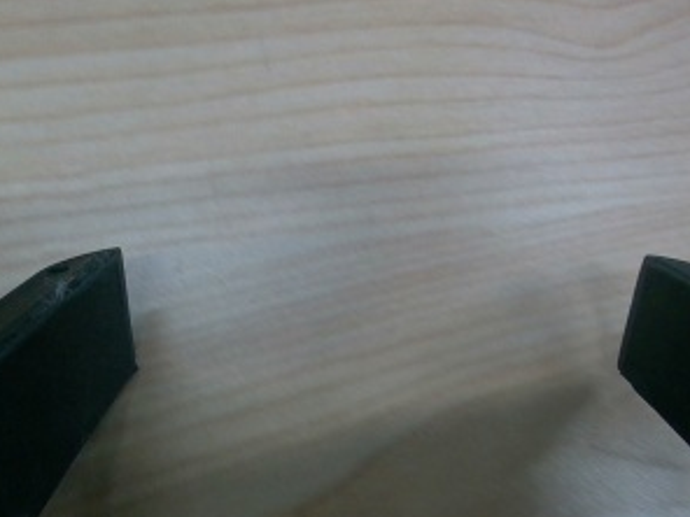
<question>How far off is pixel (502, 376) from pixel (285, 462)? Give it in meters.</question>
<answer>0.045m.</answer>
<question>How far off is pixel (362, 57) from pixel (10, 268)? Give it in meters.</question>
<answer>0.095m.</answer>
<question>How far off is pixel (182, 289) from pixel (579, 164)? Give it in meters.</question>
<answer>0.096m.</answer>
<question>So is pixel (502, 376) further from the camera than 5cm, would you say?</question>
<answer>Yes.</answer>
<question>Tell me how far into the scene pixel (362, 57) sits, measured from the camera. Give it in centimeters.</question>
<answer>13.0cm.</answer>
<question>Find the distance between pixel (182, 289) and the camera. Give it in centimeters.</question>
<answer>10.2cm.</answer>
